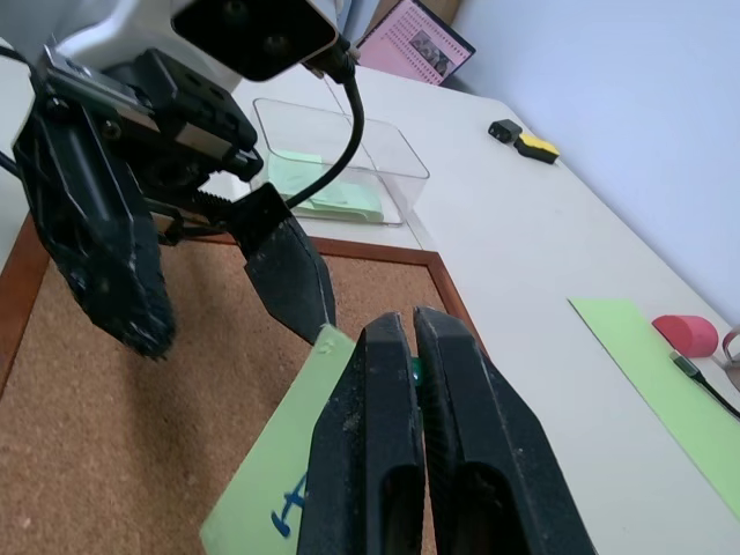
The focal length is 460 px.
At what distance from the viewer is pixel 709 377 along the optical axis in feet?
1.461

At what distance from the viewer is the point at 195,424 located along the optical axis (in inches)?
8.45

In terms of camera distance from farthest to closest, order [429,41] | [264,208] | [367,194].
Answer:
[429,41] > [367,194] > [264,208]

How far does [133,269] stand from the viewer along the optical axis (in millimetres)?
93

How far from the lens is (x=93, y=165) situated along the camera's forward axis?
0.109 meters

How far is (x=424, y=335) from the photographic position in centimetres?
8.5

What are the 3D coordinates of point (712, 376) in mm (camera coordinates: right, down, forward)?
(348, 95, 449)

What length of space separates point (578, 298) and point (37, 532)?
45.4 centimetres

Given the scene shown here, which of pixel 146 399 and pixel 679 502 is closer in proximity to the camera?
pixel 146 399

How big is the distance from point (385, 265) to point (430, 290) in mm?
41

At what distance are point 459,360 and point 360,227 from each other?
333mm

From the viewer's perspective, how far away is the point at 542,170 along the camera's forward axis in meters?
0.701

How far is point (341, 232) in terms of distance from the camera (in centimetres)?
38.5

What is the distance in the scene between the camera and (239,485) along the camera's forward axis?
119mm

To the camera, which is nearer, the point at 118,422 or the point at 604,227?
the point at 118,422

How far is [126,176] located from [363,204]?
31.0 centimetres

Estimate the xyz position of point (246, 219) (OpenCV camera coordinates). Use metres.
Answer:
(-0.047, -0.025, 0.183)

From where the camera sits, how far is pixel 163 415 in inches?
8.34

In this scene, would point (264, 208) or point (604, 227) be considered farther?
point (604, 227)

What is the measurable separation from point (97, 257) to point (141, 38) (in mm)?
82

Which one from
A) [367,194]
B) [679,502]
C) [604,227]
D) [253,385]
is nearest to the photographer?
[253,385]

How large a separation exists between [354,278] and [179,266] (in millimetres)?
120

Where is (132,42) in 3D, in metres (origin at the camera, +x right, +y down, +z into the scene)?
(-0.071, -0.074, 0.138)
